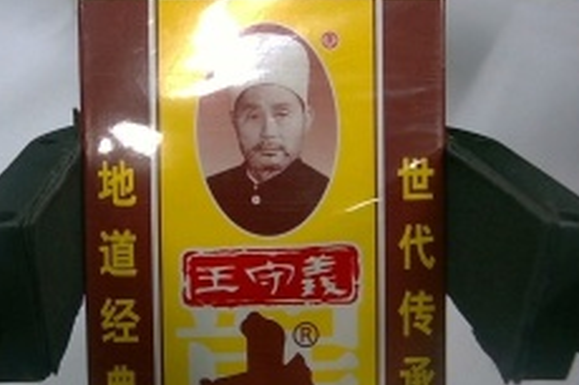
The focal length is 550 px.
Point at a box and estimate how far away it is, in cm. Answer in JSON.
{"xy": [263, 61], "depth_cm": 9.1}
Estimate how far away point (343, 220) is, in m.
0.09
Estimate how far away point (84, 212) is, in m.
0.09
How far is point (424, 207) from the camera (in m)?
0.09
